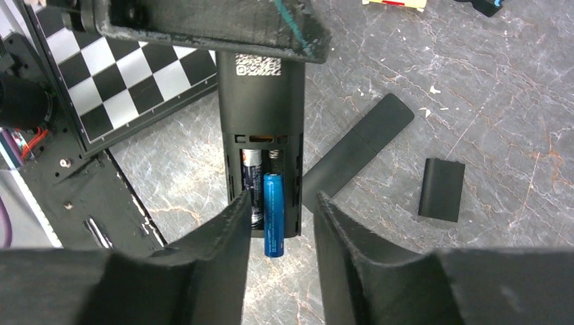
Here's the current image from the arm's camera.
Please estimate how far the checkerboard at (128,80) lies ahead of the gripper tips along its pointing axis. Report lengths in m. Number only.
0.206
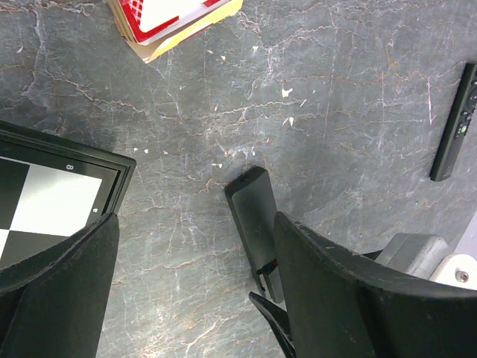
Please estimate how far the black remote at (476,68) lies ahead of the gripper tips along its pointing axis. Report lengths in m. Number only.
0.250
